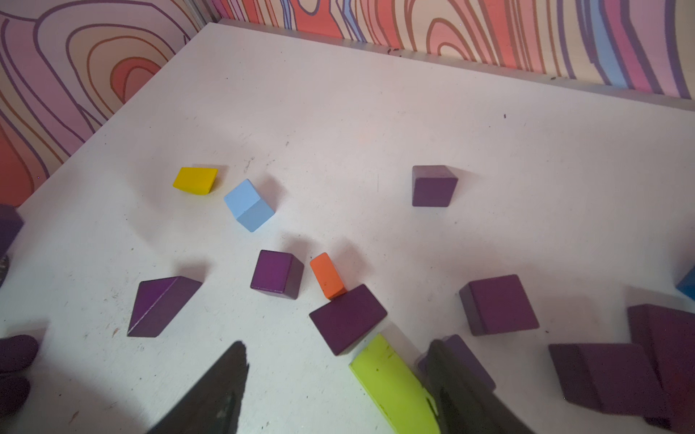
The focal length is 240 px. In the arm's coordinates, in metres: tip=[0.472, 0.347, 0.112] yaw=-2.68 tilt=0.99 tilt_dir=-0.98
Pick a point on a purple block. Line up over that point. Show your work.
Purple block: at (348, 319)
Going straight down, the gripper lands at: (361, 359)
Error right in the image ≈ -0.007 m
Error up in the image ≈ 0.022 m
Image right, in the arm's axes = (cos(yaw), sin(yaw)) = (cos(-2.68), sin(-2.68)) = (-0.895, -0.445)
Image up, in the arm's axes = (-sin(yaw), cos(yaw)) = (0.445, -0.895)
Move = error right * image right + error up * image up = -0.007 * (-0.895, -0.445) + 0.022 * (0.445, -0.895) = (0.016, -0.017) m
New position = tip + move = (0.472, 0.347) + (0.016, -0.017) = (0.488, 0.330) m
Length of the move = sqrt(0.016^2 + (-0.017)^2) = 0.023 m
Already lined up (within 0.02 m)? 0.023 >= 0.02, so no
